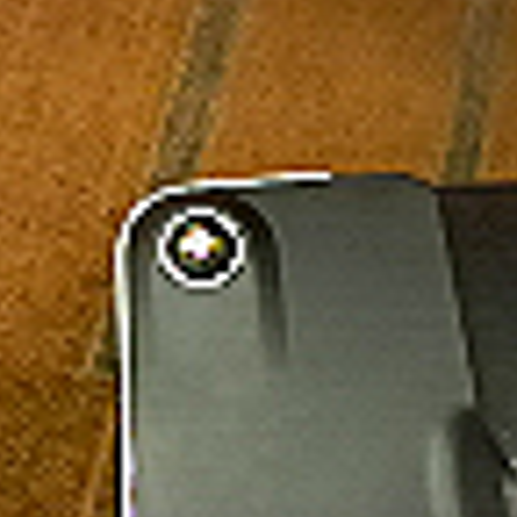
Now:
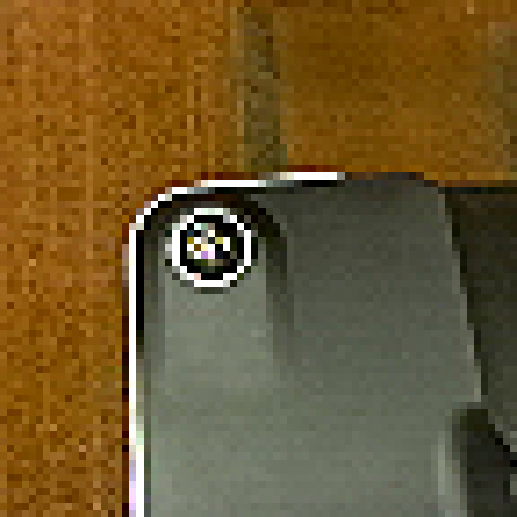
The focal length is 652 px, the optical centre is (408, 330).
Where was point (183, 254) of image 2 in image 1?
moved
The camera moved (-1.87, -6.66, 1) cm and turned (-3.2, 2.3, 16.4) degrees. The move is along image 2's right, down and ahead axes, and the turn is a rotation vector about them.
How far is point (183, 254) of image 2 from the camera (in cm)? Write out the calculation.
Match in image 1: it moved, so can't triangulate
Depth ≈ 43.8 cm
